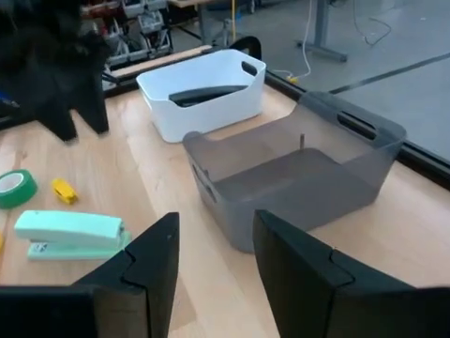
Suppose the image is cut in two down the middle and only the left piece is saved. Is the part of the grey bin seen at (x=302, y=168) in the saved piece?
no

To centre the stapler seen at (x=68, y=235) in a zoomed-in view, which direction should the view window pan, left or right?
left

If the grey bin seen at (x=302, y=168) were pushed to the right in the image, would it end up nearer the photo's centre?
no

